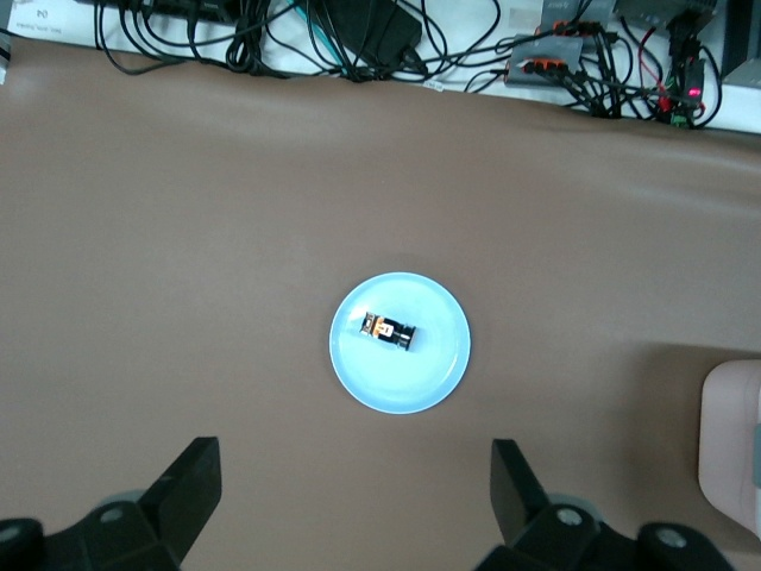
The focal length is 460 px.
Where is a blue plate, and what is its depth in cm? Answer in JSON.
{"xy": [392, 380], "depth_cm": 61.7}
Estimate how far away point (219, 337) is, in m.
0.632
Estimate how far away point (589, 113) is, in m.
0.653
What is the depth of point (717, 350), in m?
0.617
